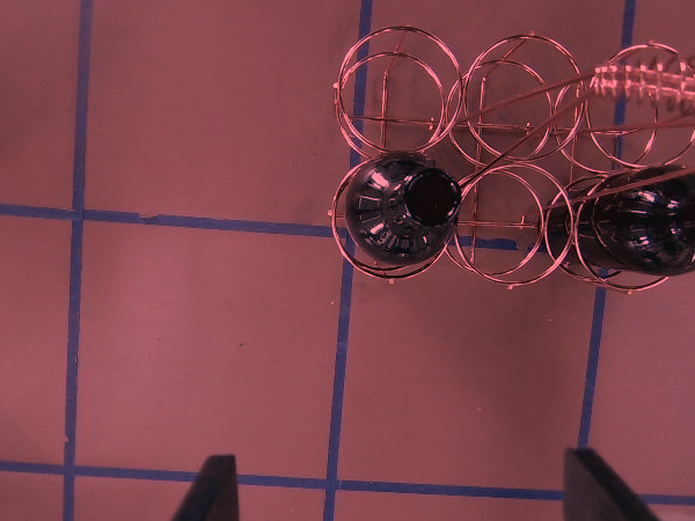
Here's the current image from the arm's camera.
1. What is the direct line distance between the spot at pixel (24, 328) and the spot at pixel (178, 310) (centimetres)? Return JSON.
{"value_cm": 14}
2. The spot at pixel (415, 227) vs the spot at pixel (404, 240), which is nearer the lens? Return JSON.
{"value": "spot at pixel (415, 227)"}
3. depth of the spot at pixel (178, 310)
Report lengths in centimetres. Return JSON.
{"value_cm": 49}
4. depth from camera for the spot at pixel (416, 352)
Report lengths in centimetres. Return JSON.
{"value_cm": 50}
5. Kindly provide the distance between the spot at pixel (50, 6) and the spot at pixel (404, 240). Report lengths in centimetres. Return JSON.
{"value_cm": 39}
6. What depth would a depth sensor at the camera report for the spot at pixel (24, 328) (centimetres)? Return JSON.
{"value_cm": 49}
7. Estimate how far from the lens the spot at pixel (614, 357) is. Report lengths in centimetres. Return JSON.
{"value_cm": 50}
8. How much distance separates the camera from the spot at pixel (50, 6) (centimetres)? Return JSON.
{"value_cm": 47}
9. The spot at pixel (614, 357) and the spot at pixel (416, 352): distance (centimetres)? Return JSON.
{"value_cm": 19}
